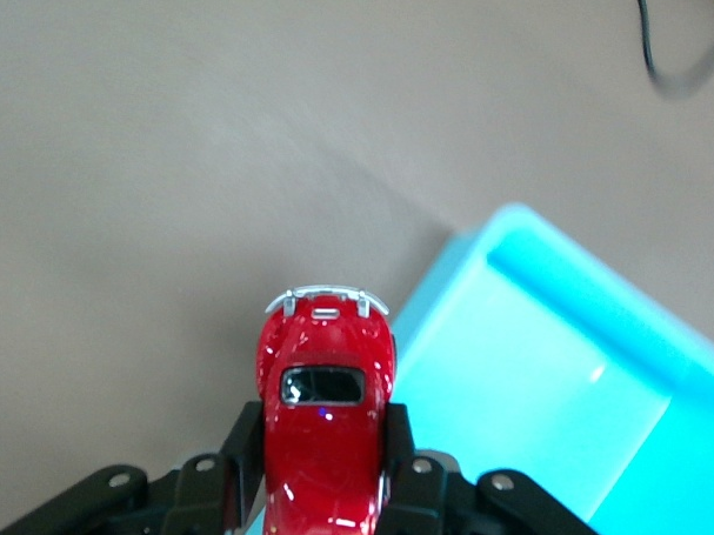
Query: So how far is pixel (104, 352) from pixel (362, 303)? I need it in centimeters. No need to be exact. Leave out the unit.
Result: 25
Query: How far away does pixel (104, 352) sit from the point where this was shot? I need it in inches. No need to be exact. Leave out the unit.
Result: 13
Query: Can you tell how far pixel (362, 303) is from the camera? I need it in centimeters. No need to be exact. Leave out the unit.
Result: 15
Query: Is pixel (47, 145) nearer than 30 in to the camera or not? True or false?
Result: true
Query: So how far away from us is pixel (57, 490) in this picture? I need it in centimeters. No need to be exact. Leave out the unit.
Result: 32
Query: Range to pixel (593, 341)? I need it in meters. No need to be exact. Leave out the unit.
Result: 0.35
